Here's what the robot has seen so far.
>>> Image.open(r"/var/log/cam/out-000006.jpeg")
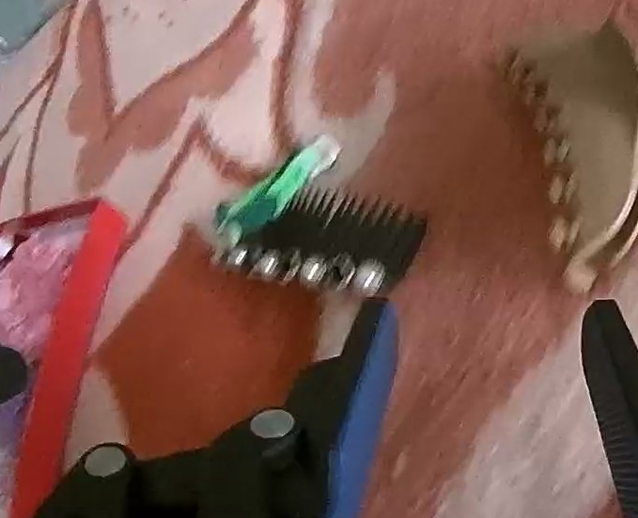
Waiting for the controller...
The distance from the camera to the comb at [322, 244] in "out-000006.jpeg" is 25 cm.
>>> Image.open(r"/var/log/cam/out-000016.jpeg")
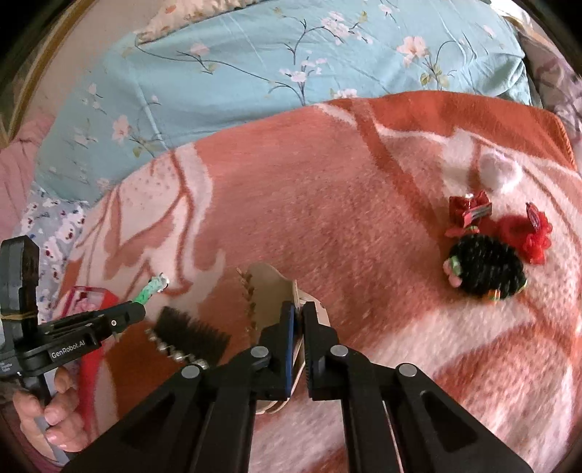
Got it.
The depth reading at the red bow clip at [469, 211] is 15 cm.
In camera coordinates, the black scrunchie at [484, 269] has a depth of 11 cm.
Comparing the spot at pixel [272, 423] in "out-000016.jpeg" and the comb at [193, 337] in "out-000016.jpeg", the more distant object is the comb at [193, 337] in "out-000016.jpeg".
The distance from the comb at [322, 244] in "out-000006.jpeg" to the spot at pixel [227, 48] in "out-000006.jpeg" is 22 cm.
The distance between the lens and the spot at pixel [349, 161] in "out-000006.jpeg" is 30 cm.
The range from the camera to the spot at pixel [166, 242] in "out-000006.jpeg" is 35 cm.
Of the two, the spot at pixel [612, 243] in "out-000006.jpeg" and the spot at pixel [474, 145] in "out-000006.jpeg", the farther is the spot at pixel [474, 145] in "out-000006.jpeg".
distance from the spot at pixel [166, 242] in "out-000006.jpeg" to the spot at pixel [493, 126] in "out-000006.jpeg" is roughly 21 cm
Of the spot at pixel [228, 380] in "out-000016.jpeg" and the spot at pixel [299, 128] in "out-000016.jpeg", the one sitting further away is the spot at pixel [299, 128] in "out-000016.jpeg".
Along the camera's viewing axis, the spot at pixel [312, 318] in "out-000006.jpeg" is 27 cm out.
